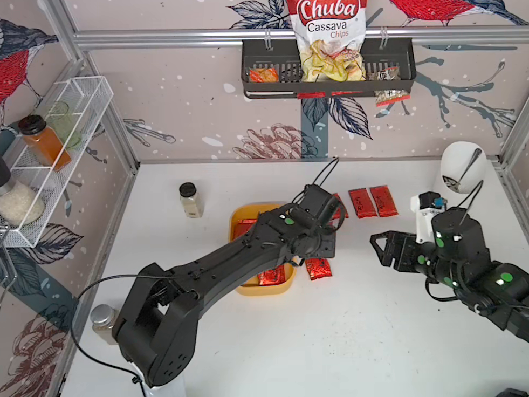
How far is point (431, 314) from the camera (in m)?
0.91
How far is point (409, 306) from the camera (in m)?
0.92
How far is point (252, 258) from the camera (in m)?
0.56
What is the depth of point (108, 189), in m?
1.18
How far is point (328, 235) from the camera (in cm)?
79.0
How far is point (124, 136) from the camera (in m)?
1.19
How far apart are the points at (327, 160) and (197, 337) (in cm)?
86.1
